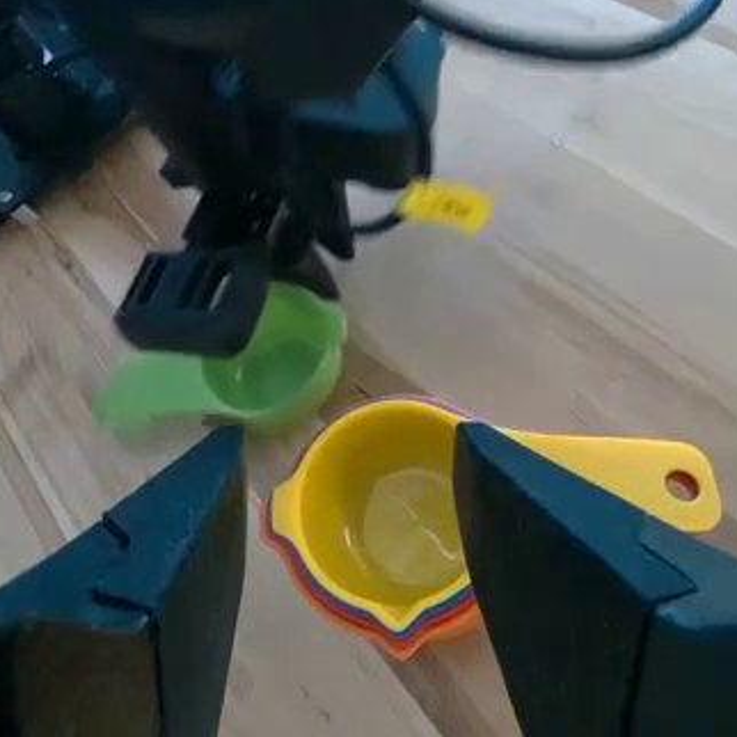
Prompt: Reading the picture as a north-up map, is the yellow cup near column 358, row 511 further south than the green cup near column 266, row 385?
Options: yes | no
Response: yes

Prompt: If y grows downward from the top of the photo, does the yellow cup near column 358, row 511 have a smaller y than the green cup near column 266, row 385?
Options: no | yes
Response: no

